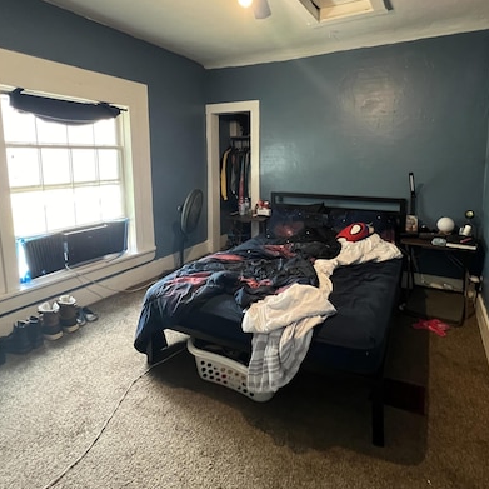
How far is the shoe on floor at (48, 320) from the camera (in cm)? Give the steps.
Endpoints: (47, 301), (53, 340)
Physical span ~ 30.0 cm
Span in pixels = sqrt((53 - 47)**2 + (340 - 301)**2) = 39 px
Focal length ~ 320 px
Depth = focal length * physical span / span in pixels = 320 * 30.0 / 39 = 246.2 cm
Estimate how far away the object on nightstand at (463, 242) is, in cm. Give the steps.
Endpoints: (446, 241), (477, 244)
Physical span ~ 26.9 cm
Span in pixels = sqrt((477 - 446)**2 + (244 - 241)**2) = 31 px
Depth = focal length * physical span / span in pixels = 320 * 26.9 / 31 = 277.7 cm
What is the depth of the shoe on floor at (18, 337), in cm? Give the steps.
Endpoints: (20, 320), (20, 354)
Physical span ~ 23.8 cm
Span in pixels = 354 - 320 = 34 px
Depth = focal length * physical span / span in pixels = 320 * 23.8 / 34 = 224.0 cm
